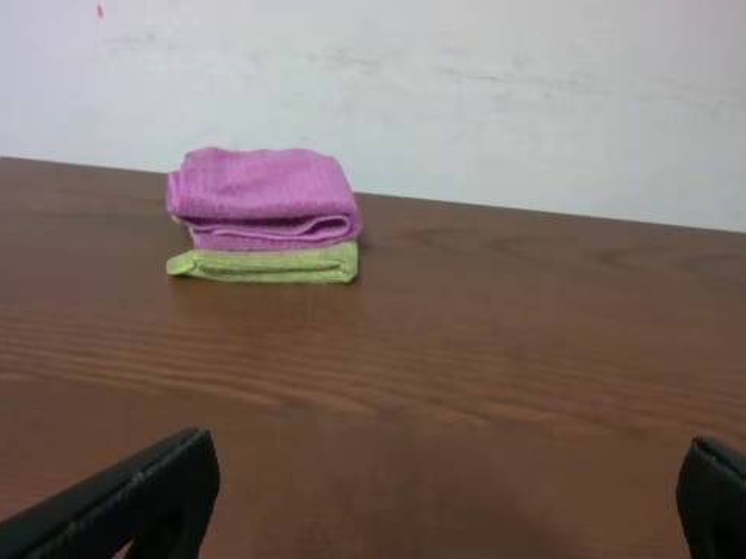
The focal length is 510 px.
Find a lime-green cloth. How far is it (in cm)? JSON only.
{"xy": [314, 264], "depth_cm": 43.8}
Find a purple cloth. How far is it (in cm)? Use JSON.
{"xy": [263, 199], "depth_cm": 43.1}
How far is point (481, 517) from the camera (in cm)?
27.0
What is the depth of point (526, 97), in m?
0.576
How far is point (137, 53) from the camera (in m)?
0.557
